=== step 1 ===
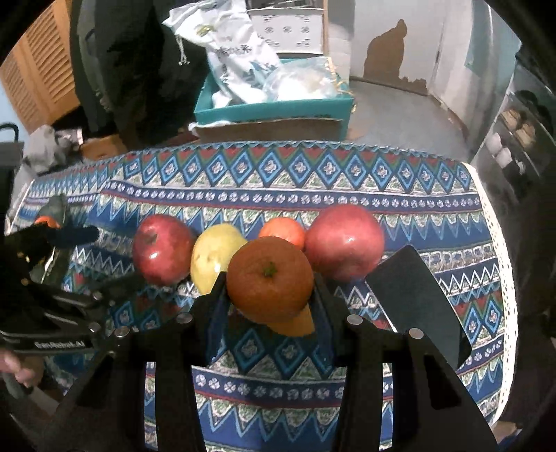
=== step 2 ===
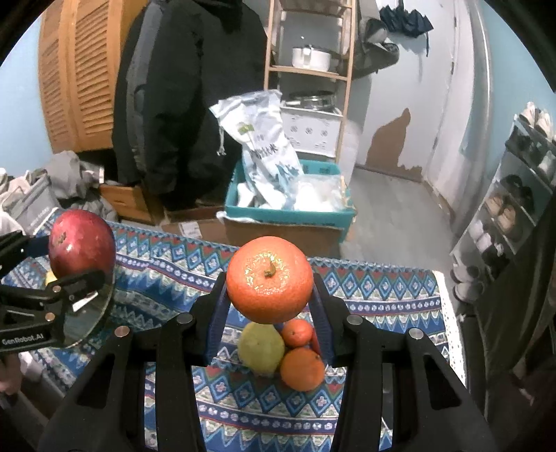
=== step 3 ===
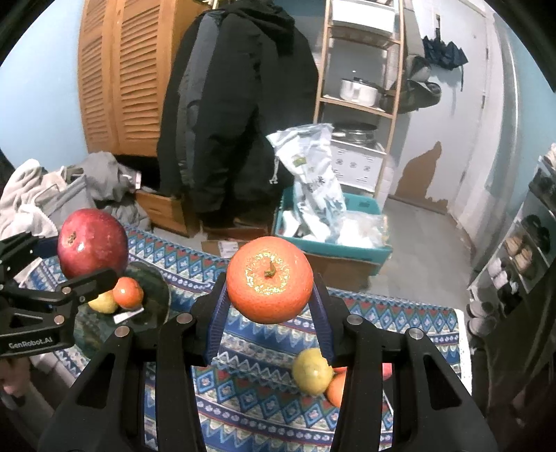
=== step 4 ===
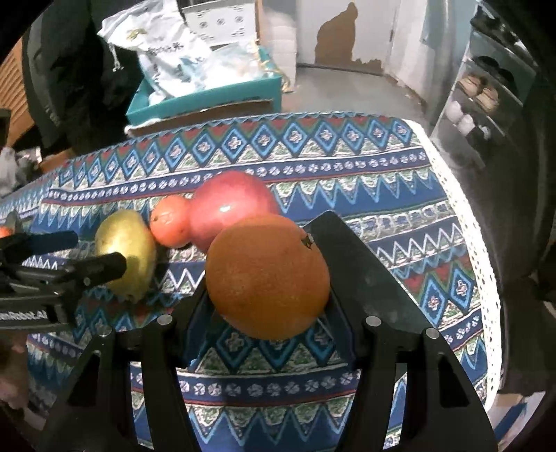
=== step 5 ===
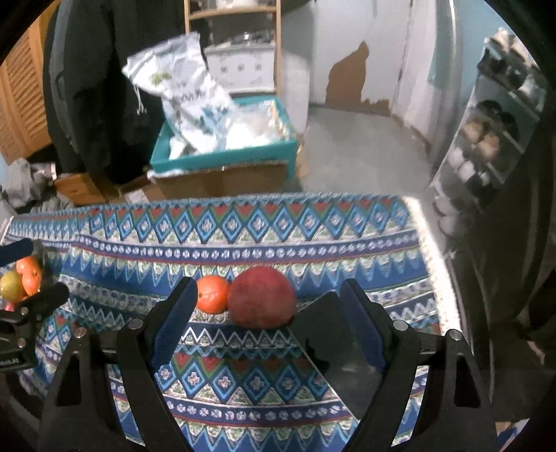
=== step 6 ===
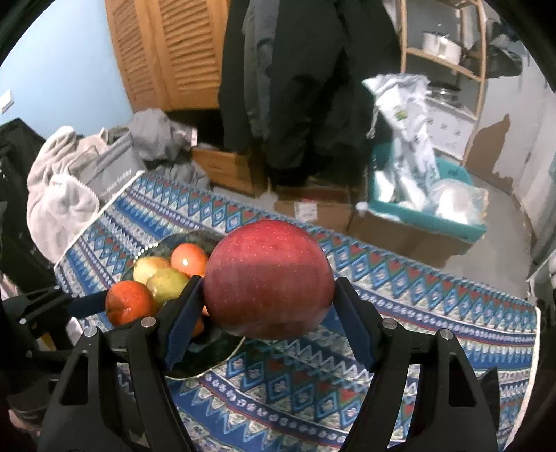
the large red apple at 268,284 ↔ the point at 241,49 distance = 60.6 centimetres.
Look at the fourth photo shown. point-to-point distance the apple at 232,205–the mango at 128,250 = 9.2 centimetres.
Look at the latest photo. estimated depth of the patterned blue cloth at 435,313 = 24.1 centimetres.
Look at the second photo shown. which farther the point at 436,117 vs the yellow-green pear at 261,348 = The point at 436,117.
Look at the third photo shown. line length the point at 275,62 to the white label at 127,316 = 77.3 centimetres.
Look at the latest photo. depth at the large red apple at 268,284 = 9.2 centimetres.
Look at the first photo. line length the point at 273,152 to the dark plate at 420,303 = 24.6 centimetres.
